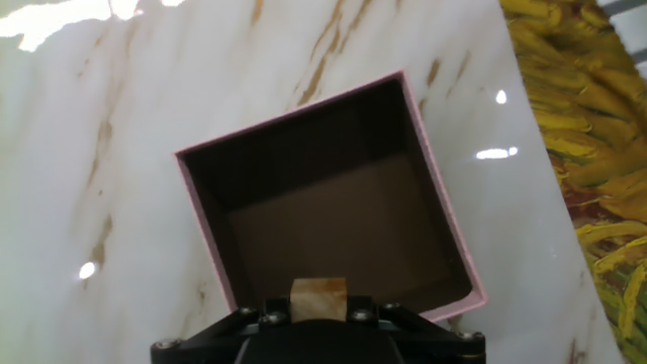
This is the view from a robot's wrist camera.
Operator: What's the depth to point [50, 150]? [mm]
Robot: The depth is 336 millimetres.
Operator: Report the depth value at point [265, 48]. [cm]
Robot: Somewhere near 33.6 centimetres.
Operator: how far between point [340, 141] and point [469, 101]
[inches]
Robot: Straight line: 3.9 inches.
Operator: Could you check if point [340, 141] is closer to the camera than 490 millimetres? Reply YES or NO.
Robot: YES
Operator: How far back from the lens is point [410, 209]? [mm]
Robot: I'd estimate 333 millimetres.
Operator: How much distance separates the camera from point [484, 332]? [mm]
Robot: Maybe 335 millimetres.
